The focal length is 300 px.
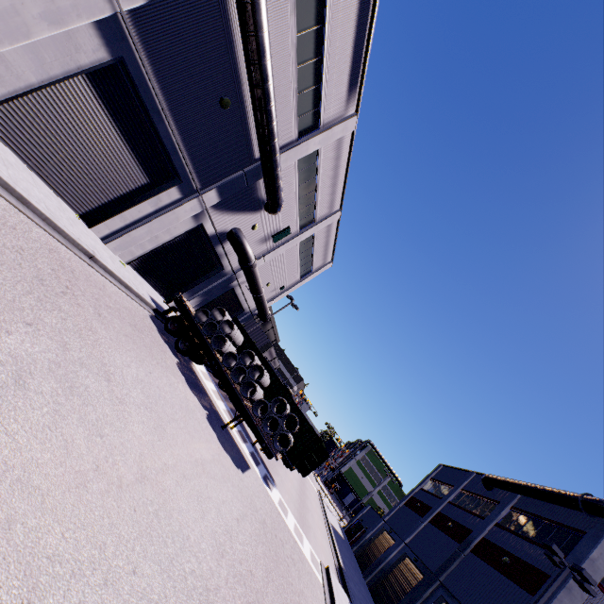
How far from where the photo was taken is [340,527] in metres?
39.6

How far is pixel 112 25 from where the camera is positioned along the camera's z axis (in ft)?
28.3

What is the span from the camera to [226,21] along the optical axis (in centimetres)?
1018

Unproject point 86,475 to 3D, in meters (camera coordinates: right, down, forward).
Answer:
(-3.24, 2.60, 4.53)

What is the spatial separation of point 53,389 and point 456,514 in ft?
110

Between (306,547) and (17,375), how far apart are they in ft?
52.9

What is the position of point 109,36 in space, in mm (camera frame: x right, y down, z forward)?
(-5564, -7697, 8750)

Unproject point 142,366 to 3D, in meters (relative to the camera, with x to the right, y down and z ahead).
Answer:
(-5.03, 2.05, 9.55)

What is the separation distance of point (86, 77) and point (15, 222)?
5.30m

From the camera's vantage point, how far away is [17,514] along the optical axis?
3.26m

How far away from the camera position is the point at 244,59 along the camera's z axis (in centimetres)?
1096

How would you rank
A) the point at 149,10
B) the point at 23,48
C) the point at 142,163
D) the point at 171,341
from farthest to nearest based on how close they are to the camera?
the point at 171,341 > the point at 142,163 > the point at 149,10 > the point at 23,48

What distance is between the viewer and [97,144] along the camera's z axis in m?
10.9

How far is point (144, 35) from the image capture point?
920 cm

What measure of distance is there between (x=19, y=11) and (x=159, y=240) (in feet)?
30.3

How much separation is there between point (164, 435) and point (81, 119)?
10.5m

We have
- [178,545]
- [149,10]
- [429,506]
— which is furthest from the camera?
[429,506]

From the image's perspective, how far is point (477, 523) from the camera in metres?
24.2

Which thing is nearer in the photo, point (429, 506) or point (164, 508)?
point (164, 508)

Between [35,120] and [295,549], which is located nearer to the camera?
[35,120]

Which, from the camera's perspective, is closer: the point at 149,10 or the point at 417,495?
the point at 149,10

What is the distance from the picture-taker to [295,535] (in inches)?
579

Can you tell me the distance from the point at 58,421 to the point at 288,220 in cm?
1860
